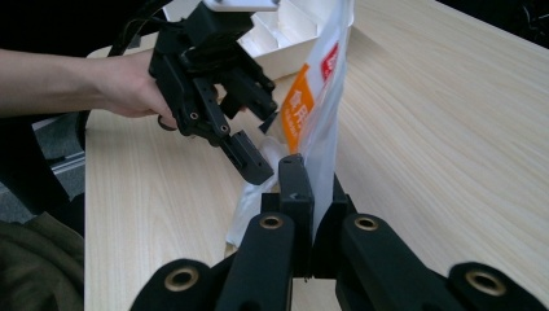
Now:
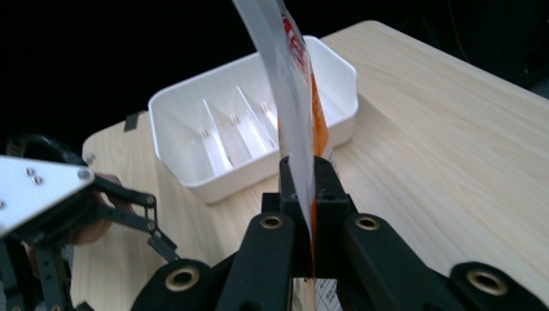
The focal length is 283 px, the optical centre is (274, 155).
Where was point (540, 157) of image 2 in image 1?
[501, 72]
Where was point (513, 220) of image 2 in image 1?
[475, 112]
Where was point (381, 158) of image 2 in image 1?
[370, 71]
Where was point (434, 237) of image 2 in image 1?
[412, 123]
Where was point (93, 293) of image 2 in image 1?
[107, 165]
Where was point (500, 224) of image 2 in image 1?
[465, 115]
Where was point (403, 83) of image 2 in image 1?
[392, 19]
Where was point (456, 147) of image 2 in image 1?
[434, 64]
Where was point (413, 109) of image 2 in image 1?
[400, 38]
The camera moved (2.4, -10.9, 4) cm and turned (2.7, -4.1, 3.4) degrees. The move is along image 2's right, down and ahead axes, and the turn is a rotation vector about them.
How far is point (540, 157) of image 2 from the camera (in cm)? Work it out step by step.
Same point in image 1: (501, 72)
Lens distortion: small
Without the rotation = (501, 72) rotated by (-2.7, 4.1, -3.4) degrees = (527, 67)
Disparity in y = 67 - 157 = -90 px
Pixels from centre = 67 - 155 = -88 px
Depth = (focal length · move down - pixels from centre · move ahead) / disparity = (283 · (-10.9) - (-88) · 4) / (-90) = (-3084.7 - (-352)) / (-90) = -2732.7 / (-90) = 30.4 cm
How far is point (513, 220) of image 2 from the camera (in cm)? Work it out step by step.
Same point in image 1: (475, 112)
Lens distortion: small
Without the rotation = (475, 112) rotated by (-2.7, 4.1, -3.4) degrees = (503, 111)
Disparity in y = 111 - 220 = -109 px
Pixels from centre = 111 - 155 = -44 px
Depth = (focal length · move down - pixels from centre · move ahead) / disparity = (283 · (-10.9) - (-44) · 4) / (-109) = (-3084.7 - (-176)) / (-109) = -2908.7 / (-109) = 26.7 cm
